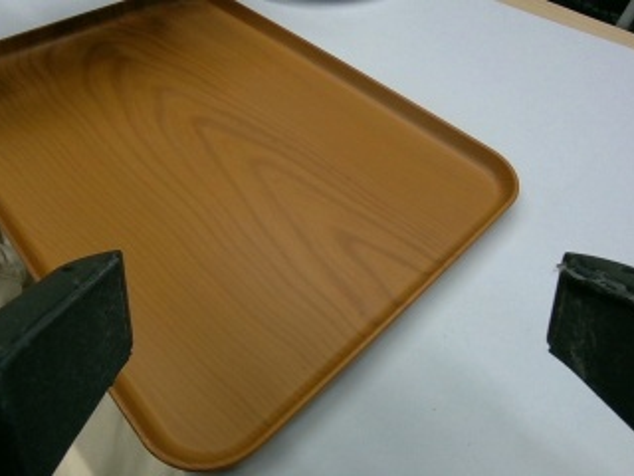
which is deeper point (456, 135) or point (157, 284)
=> Point (456, 135)
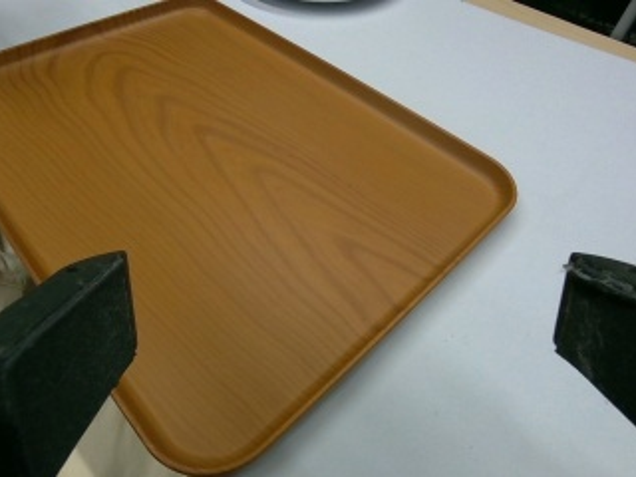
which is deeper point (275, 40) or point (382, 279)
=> Point (275, 40)
